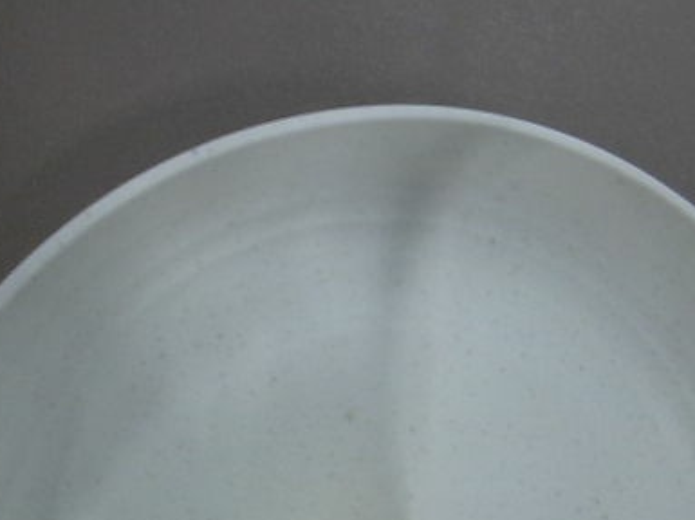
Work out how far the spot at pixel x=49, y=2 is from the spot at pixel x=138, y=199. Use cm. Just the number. 5.5
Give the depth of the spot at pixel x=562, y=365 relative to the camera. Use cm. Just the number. 18.7
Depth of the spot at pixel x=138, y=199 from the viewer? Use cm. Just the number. 15.0
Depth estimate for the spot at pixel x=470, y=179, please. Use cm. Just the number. 17.4
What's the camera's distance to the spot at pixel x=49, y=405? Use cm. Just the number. 15.4
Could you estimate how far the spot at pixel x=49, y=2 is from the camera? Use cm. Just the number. 17.5
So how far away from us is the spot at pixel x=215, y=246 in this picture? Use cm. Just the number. 16.6
